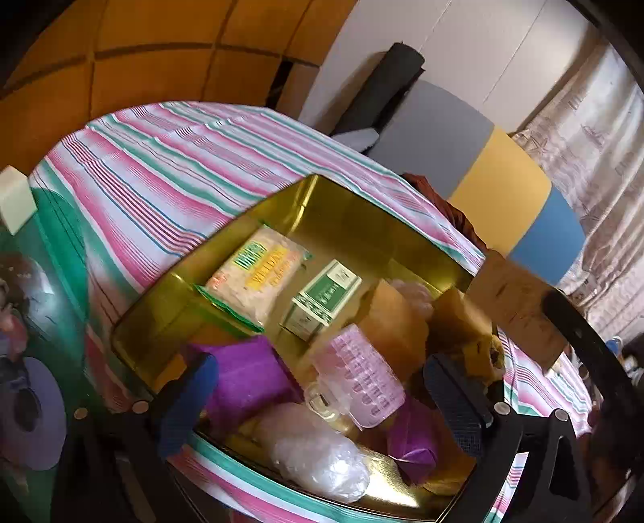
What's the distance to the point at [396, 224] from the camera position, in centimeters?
27.9 centimeters
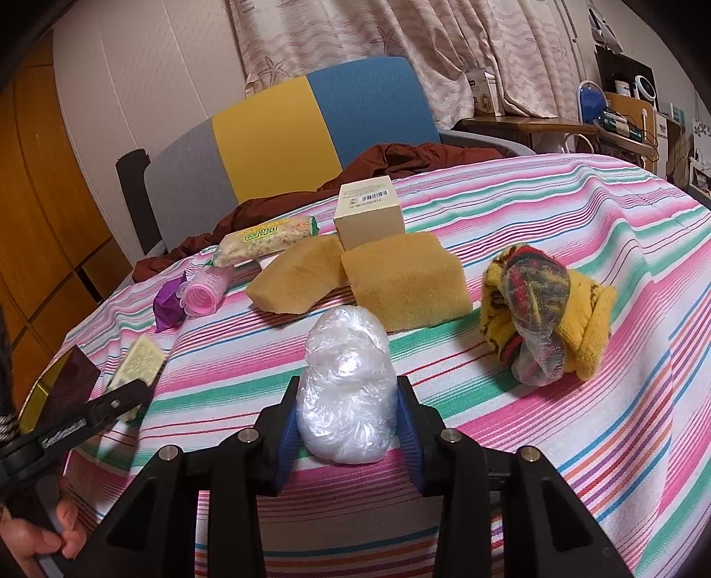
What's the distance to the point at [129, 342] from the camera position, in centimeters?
24.4 centimeters
